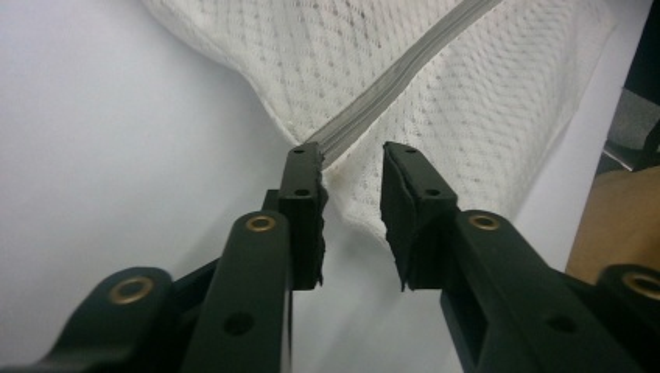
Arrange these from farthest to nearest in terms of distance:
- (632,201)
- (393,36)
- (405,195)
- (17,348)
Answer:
(632,201)
(393,36)
(17,348)
(405,195)

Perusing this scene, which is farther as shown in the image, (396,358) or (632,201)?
(632,201)

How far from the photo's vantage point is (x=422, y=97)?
16.8 cm

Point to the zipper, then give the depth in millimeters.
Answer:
[397,86], 161 millimeters

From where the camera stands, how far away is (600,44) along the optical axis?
253 millimetres

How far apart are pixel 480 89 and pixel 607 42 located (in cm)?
16.1

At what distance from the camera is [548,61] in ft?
0.678

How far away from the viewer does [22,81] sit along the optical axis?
14.6cm

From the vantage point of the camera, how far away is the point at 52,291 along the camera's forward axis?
0.385 feet

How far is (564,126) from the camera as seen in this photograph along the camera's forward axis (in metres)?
0.209

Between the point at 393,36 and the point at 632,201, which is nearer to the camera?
the point at 393,36

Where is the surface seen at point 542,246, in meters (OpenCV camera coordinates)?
(0.109, 0.031, 0.170)

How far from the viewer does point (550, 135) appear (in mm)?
199

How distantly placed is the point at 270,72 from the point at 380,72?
0.053m

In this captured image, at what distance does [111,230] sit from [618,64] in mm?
340

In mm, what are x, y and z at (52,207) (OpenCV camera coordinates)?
(-106, 8, 128)

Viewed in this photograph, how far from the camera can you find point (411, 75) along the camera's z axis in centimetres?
16.9

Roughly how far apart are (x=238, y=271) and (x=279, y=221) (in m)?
0.017
